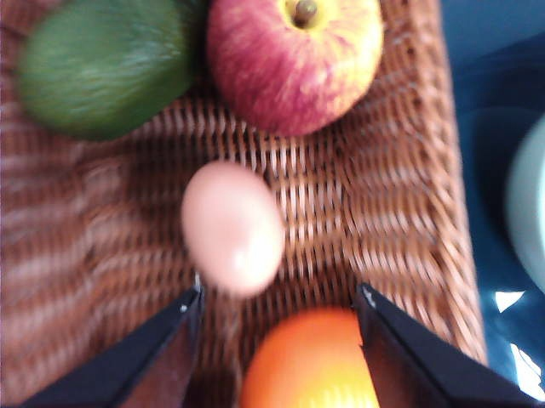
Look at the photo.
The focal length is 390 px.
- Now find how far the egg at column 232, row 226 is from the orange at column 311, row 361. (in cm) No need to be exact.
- 6 cm
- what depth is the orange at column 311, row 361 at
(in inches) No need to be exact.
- 6 in
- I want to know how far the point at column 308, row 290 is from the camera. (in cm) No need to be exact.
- 20 cm
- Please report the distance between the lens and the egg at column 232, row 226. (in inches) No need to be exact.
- 6 in
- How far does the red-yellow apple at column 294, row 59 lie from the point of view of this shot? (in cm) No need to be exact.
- 13 cm
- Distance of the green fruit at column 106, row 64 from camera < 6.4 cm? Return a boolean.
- false
